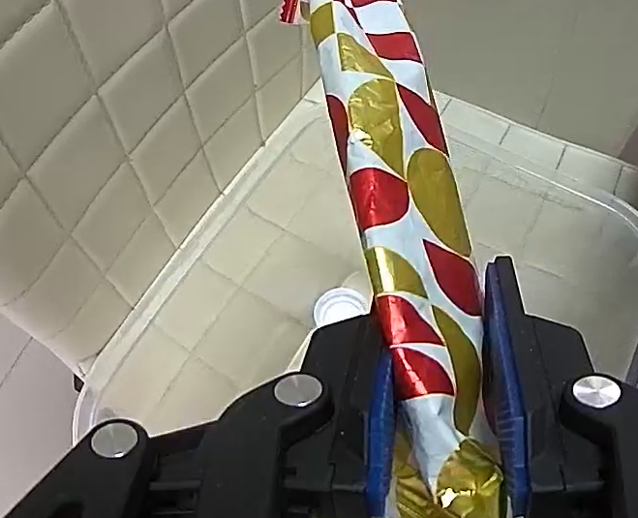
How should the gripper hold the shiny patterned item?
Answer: Gently, to avoid crushing or tearing it.
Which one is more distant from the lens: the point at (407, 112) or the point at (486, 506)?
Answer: the point at (407, 112)
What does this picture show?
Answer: A black gripper with blue pads holds a long, shiny item with a red, gold and white pattern above a clear plastic container, beside a quilted cream-coloured surface.
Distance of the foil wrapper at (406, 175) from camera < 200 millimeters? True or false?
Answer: true
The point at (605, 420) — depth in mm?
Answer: about 70 millimeters
